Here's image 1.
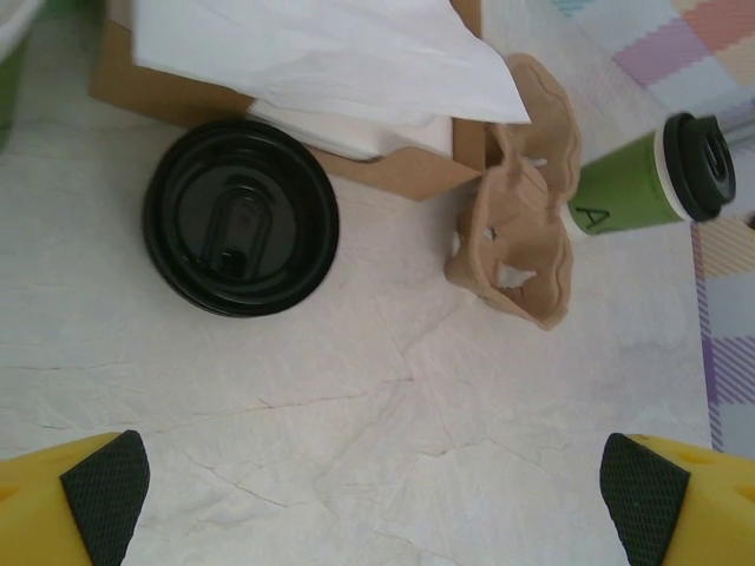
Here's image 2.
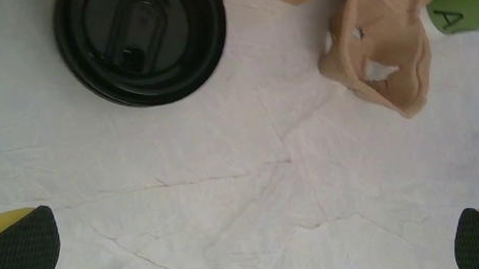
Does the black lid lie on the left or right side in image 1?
left
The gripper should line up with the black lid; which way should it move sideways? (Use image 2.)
left
